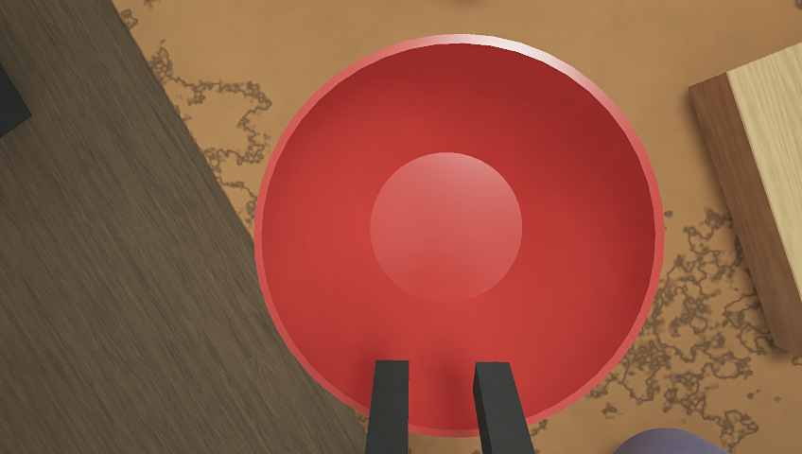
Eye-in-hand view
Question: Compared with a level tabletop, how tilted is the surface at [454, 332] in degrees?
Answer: 53

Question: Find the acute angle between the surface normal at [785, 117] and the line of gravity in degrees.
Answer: 0

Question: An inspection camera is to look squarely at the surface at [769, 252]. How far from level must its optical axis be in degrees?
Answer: 0

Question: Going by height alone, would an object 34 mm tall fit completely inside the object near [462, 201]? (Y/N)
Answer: Y

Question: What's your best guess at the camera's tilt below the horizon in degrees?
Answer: 82

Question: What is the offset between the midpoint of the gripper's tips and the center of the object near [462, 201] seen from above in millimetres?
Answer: 41

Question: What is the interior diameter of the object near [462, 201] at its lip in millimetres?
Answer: 150

